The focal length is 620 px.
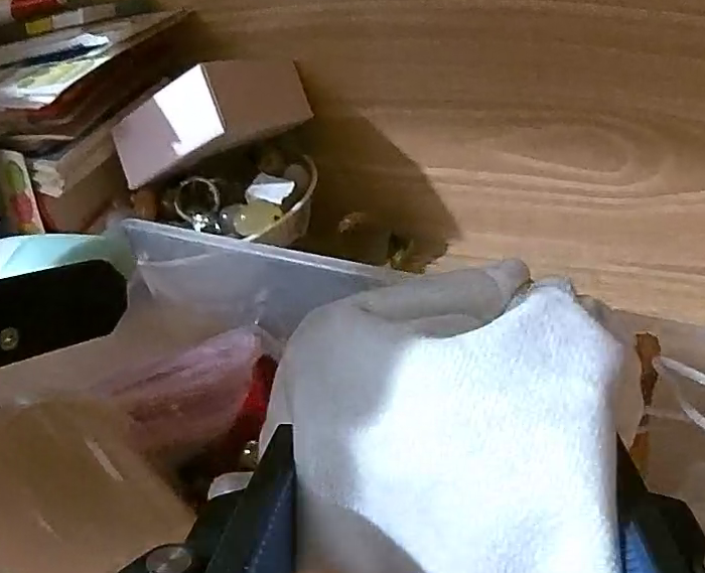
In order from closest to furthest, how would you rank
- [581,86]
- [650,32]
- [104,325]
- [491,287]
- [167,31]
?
[491,287], [104,325], [650,32], [581,86], [167,31]

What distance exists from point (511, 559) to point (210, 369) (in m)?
0.145

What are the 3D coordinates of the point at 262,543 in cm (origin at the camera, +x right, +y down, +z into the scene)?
(-1.3, 3.5, 8.1)

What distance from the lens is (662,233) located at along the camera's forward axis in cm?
27.5

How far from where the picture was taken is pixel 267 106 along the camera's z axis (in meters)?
0.280

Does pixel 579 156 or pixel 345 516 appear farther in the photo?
pixel 579 156

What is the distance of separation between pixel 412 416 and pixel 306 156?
0.791 feet

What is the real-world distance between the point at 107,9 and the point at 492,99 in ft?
0.668

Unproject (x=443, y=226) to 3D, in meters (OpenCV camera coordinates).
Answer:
(0.048, -0.032, 0.324)

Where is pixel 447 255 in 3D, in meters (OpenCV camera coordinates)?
(0.049, -0.016, 0.322)

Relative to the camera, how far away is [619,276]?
0.288 m

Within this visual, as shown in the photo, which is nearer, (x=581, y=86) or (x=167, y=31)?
(x=581, y=86)

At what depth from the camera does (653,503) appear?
0.083m

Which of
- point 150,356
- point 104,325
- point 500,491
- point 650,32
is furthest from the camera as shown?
point 150,356

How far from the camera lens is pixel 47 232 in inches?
11.23

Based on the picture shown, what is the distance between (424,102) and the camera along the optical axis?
28.7cm

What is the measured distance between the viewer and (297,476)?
10.2 centimetres

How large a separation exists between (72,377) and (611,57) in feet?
0.859

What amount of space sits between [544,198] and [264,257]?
0.486 feet

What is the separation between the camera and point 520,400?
3.69 inches

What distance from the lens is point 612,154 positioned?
26.3 cm

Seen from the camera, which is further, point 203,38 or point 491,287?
point 203,38

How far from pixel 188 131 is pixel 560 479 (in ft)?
0.732
